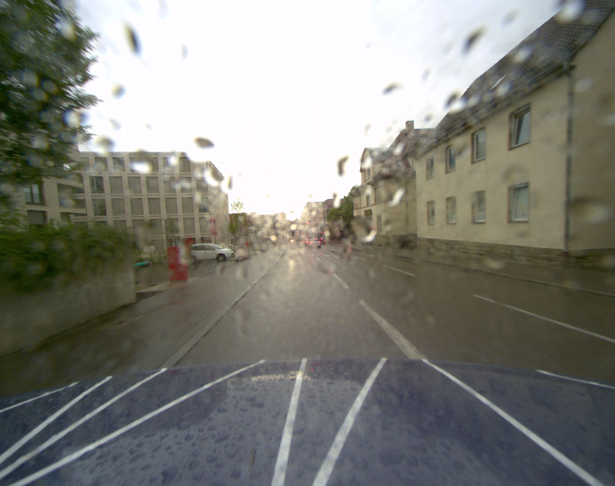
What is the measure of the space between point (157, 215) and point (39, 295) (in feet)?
148

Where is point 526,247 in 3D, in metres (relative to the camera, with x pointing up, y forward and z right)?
(-0.17, 9.48, 8.79)

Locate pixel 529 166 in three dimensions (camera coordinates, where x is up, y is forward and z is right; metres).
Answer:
(2.98, 9.20, 8.65)

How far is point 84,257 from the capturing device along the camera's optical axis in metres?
4.52

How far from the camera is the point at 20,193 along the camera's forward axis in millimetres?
5478

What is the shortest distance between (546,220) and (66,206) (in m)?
37.2

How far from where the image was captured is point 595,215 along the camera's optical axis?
25.7ft

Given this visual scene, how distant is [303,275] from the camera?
1048 cm

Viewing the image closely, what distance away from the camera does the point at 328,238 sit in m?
69.7

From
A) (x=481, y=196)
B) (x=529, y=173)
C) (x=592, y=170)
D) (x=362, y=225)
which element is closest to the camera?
(x=592, y=170)

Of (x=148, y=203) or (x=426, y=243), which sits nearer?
(x=426, y=243)

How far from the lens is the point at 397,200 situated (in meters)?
24.5

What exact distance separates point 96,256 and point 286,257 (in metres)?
16.3

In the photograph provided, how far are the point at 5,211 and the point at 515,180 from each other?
51.3 feet

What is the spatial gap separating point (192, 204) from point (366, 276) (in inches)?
1669

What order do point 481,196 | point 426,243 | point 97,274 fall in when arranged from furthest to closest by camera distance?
point 426,243 > point 481,196 > point 97,274

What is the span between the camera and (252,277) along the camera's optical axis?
1016 cm

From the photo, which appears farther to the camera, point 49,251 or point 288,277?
point 288,277

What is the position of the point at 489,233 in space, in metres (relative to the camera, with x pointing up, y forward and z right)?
(0.44, 11.29, 8.68)

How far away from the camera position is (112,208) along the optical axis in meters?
40.0

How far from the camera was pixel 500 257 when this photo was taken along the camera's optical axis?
10.7 metres

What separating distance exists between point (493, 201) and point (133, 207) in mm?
49593

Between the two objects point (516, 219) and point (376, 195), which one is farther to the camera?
point (376, 195)
